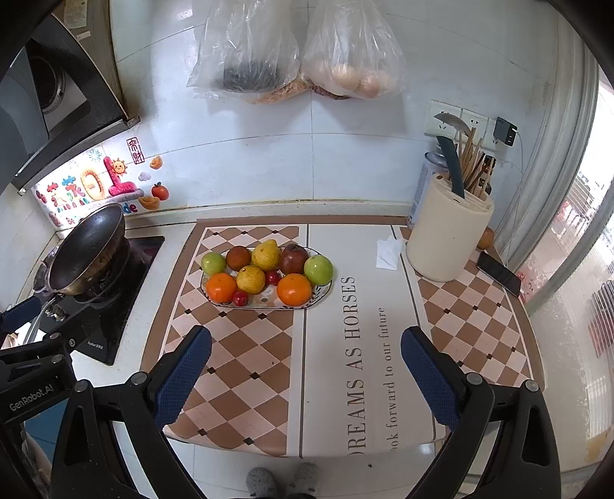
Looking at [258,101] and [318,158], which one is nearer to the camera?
[258,101]

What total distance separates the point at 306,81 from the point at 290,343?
49.1 cm

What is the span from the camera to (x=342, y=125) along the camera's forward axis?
45.8 cm

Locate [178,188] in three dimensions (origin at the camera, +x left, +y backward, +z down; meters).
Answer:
(0.357, -0.579, -0.204)

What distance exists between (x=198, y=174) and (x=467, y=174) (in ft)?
2.053

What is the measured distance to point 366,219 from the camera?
2.057 ft

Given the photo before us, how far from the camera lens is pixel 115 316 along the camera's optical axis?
436 mm

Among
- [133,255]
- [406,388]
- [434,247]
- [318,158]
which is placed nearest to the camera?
[406,388]

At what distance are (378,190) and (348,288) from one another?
283 millimetres

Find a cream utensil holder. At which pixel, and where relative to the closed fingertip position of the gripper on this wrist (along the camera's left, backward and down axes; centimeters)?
(447, 234), offset (-27.0, -26.6, -8.7)

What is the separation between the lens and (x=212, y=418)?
0.315m

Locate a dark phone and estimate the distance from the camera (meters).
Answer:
(498, 273), 0.476 meters

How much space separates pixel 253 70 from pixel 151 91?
296 millimetres

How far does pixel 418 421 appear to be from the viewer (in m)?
0.298

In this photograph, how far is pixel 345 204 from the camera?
615mm

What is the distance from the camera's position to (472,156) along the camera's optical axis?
0.330m

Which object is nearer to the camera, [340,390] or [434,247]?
[340,390]

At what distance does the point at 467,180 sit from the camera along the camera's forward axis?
367 mm

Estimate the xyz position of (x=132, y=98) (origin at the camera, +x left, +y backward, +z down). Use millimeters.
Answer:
(420, -354, -392)

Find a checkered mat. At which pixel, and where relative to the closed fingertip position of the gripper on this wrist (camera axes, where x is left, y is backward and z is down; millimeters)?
[245,357], offset (109, -266, 138)
